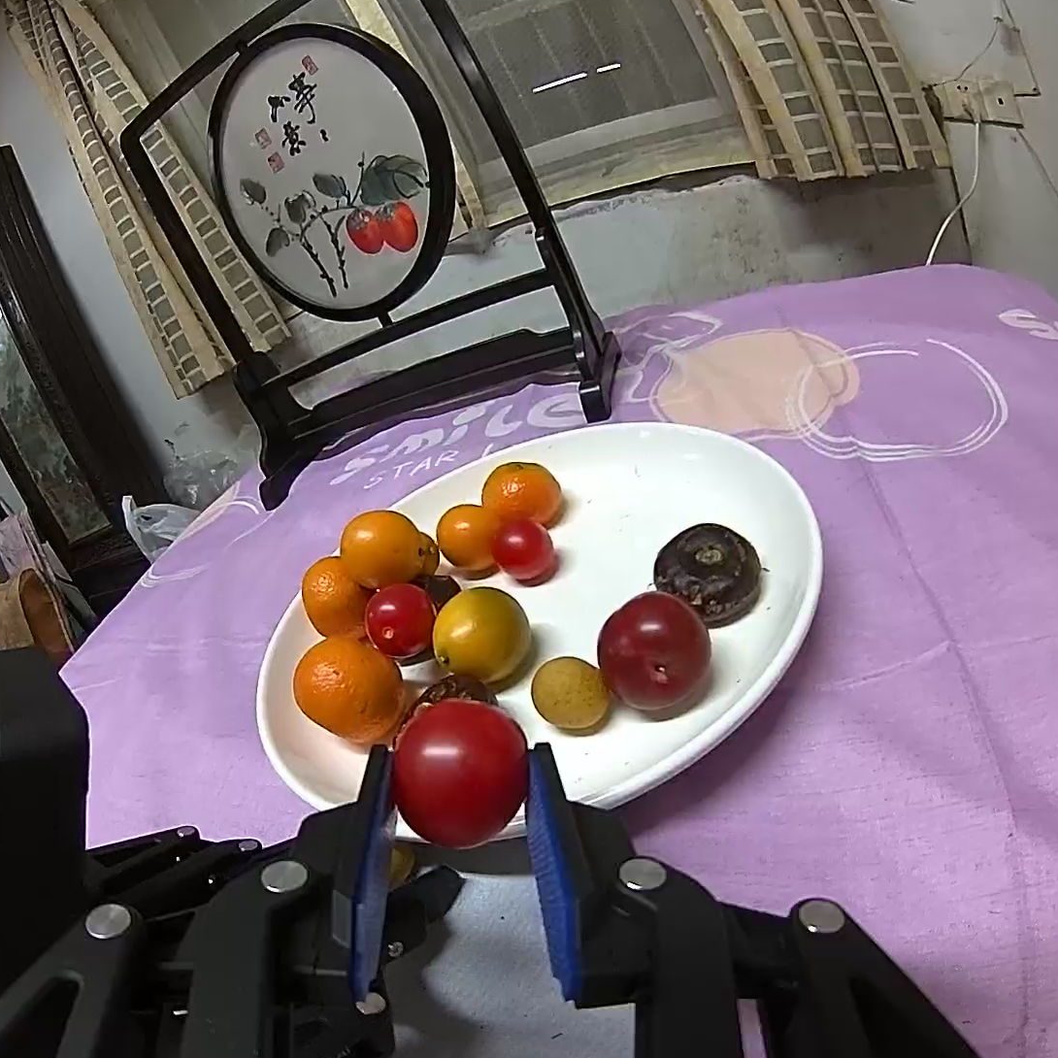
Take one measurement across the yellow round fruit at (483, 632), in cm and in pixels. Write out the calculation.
Real size ≈ 3.8 cm
Endpoints: (435, 619), (530, 646)
Size in pixels = √((530 − 435)² + (646 − 619)²) = 99 px
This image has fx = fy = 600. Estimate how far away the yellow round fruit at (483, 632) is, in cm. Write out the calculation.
Depth = focal length × real size ÷ size in pixels = 600 × 3.8 ÷ 99 = 23.0 cm
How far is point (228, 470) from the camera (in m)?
1.45
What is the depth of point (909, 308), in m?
0.33
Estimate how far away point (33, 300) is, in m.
1.10
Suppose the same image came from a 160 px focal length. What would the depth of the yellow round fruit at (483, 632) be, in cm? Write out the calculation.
Depth = focal length × real size ÷ size in pixels = 160 × 3.8 ÷ 99 = 6.1 cm
